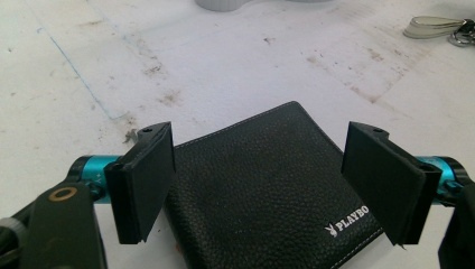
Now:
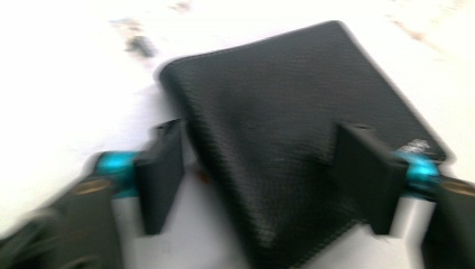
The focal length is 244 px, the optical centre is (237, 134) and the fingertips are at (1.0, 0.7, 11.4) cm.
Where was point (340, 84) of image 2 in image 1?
[294, 159]
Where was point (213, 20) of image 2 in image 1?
[194, 109]
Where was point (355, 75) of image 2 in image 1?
[308, 149]
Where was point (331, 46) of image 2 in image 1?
[286, 125]
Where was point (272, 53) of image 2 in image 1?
[235, 137]
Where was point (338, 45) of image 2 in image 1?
[293, 123]
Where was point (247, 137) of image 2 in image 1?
[212, 214]
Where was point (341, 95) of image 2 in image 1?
[295, 169]
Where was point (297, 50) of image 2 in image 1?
[257, 132]
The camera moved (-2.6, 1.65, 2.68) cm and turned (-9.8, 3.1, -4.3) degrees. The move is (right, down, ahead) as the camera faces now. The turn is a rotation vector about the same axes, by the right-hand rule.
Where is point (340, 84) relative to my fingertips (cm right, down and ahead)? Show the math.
Same point in image 1: (294, 159)
Lens distortion: small
Without the rotation = (294, 159) rotated by (9.8, -3.1, 4.3) degrees = (280, 121)
Disparity in x = 280 - 340 = -60 px
Pixels from centre = 280 - 237 = 43 px
Depth = (focal length × move right - pixels from centre × move ahead) / disparity = (244 × (-2.6) - 43 × 2.68) / (-60) = (-634.4 - 115.24) / (-60) = -749.64 / (-60) = 12.5 cm
Right of the camera = (x - centre x) × depth / focal length = (340 - 237) × 12.5 / 244 = 5.3 cm
Down from the camera = (y - centre y) × depth / focal length = (84 - 134) × 12.5 / 244 = -2.6 cm
Offset = (right, down, depth) - fingertips = (5.3, -2.6, 12.5) - (1.0, 0.7, 11.4) = (4.3, -3.3, 1.1) cm
Is that point where the fingertips would close? no
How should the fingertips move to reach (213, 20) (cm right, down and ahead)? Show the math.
Same point in image 1: (194, 109)
Lens distortion: small
Without the rotation = (194, 109) rotated by (9.8, -3.1, 4.3) degrees = (182, 61)
Disparity in y = 61 - 20 = 41 px
Pixels from centre = 61 - 134 = -73 px
Depth = (focal length × move down - pixels from centre × move ahead) / disparity = (244 × 1.65 - (-73) × 2.68) / 41 = (402.6 - (-195.64)) / 41 = 598.24 / 41 = 14.6 cm
Right of the camera = (x - centre x) × depth / focal length = (213 - 237) × 14.6 / 244 = -1.4 cm
Down from the camera = (y - centre y) × depth / focal length = (20 - 134) × 14.6 / 244 = -6.8 cm
Offset = (right, down, depth) - fingertips = (-1.4, -6.8, 14.6) - (1.0, 0.7, 11.4) = (-2.4, -7.5, 3.2) cm
Is that point where the fingertips would close? no
